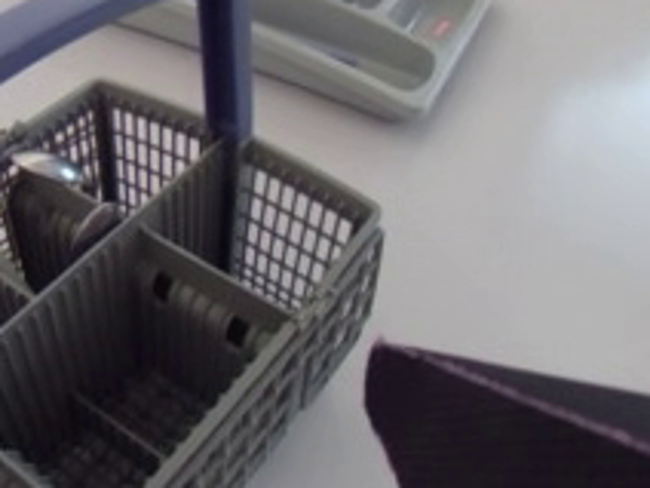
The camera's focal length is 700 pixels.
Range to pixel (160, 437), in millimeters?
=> Its depth is about 295 mm.
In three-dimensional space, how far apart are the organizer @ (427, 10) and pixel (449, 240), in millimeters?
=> That's roughly 286 mm.
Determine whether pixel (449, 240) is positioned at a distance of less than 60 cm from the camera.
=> yes
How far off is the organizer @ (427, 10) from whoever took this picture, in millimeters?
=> It's 623 mm away.
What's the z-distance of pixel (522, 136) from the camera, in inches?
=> Depth: 20.5 in.
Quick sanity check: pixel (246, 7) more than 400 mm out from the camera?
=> no
